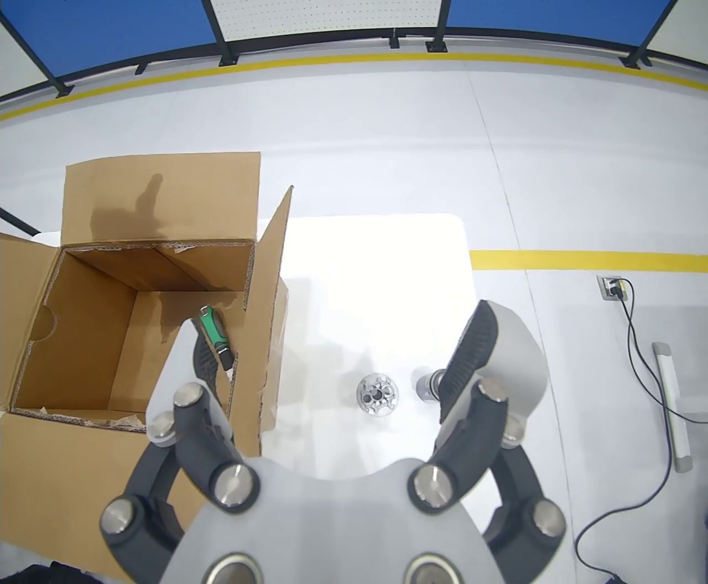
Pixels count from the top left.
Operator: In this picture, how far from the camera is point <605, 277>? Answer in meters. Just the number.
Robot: 1.09
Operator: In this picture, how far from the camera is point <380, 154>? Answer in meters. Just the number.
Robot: 1.40
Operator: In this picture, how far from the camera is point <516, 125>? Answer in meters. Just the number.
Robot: 1.45
